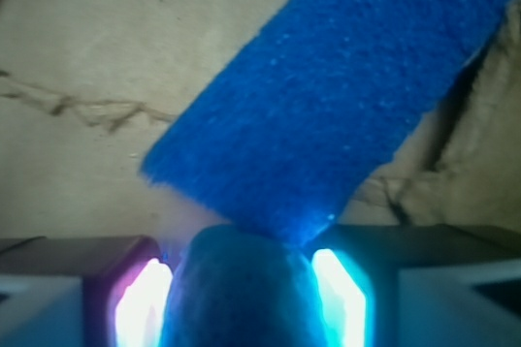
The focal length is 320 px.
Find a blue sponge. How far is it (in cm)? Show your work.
Position in the image: (314, 105)
Endpoints: (282, 9), (411, 130)
Size in the image = √((411 − 282)² + (130 − 9)²) = 177 px
True size ≈ 2.7 cm
Depth = focal length × true size / size in the image = 320 × 2.7 / 177 = 4.9 cm
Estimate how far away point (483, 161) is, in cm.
5.8
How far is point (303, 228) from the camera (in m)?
0.049
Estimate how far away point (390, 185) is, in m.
0.063
